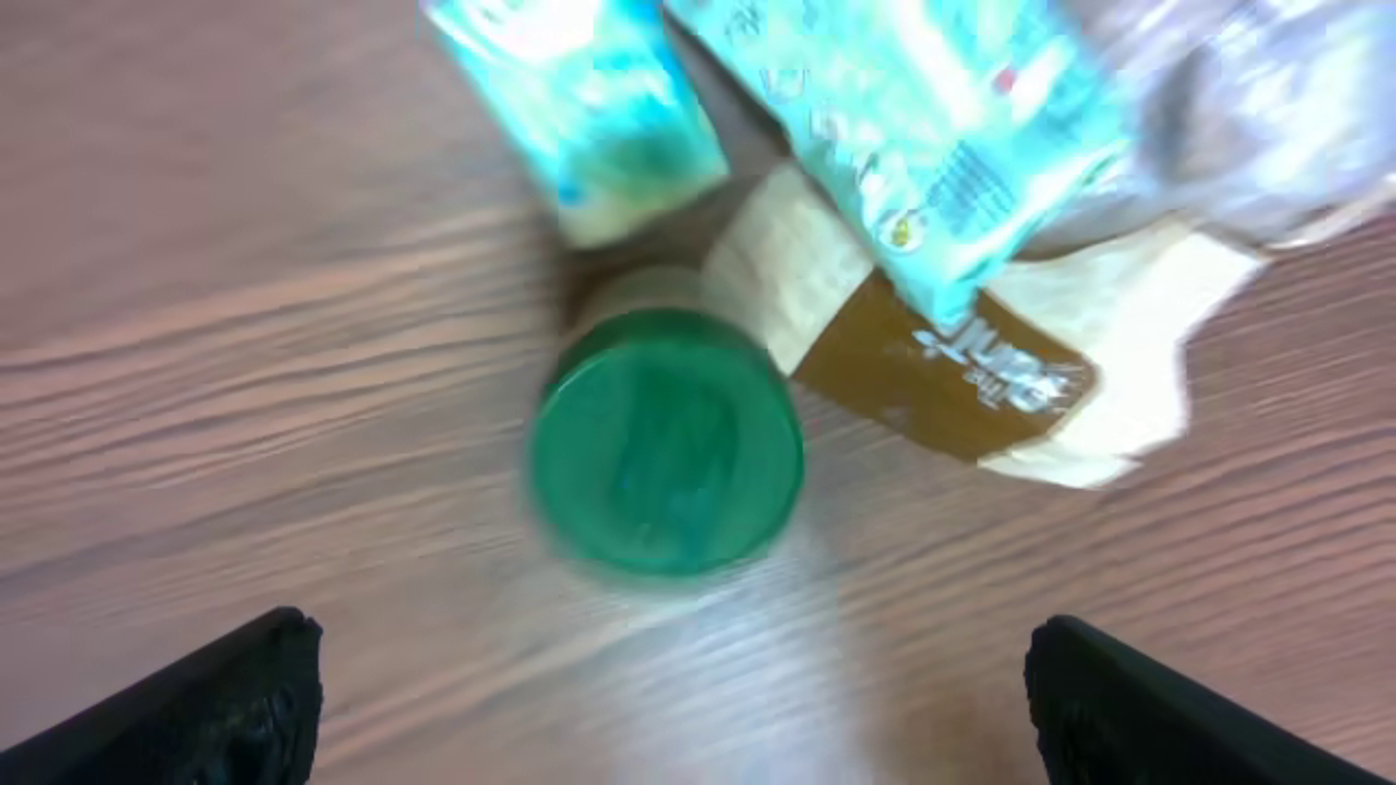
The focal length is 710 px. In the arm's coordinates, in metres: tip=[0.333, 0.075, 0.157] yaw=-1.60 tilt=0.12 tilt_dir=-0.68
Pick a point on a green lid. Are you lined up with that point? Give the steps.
Green lid: at (666, 437)
Where the gripper would land: (669, 423)
Offset right in the picture ≈ -0.001 m
Offset up in the picture ≈ -0.004 m
Picture right, in the arm's axes = (cos(yaw), sin(yaw)) = (cos(-1.60), sin(-1.60)) = (-0.029, -1.000)
Picture up, in the arm's axes = (-sin(yaw), cos(yaw)) = (1.000, -0.029)
Move = offset right * picture right + offset up * picture up = -0.001 * (-0.029, -1.000) + (-0.004) * (1.000, -0.029) = (-0.004, 0.001) m
Goal = tip + move = (0.333, 0.075) + (-0.004, 0.001) = (0.329, 0.076) m
Distance to move = sqrt((-0.004)^2 + 0.001^2) = 0.004 m
Lined up (within 0.02 m)? 0.004 < 0.02, so yes
